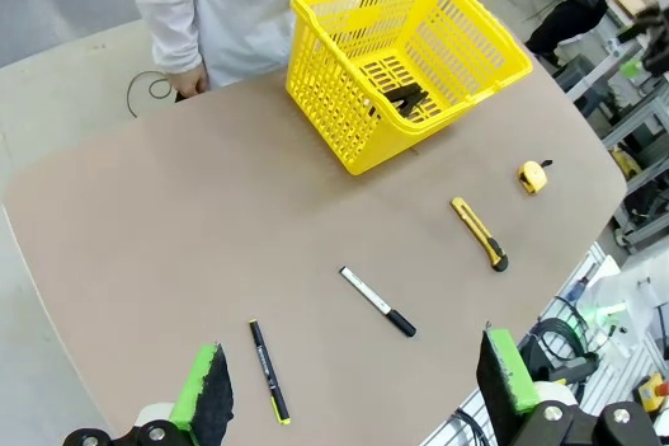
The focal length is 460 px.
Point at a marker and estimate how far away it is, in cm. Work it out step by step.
Pixel: (392, 315)
Edges: (340, 268), (414, 335)
Apparent size = √((414 - 340)² + (335 - 268)²) = 100 px
Actual size ≈ 13.9 cm
Distance = focal length · actual size / apparent size = 460 · 13.9 / 100 = 63.9 cm
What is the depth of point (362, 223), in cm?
66.6
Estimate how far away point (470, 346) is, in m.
0.638
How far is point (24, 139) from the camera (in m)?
1.416
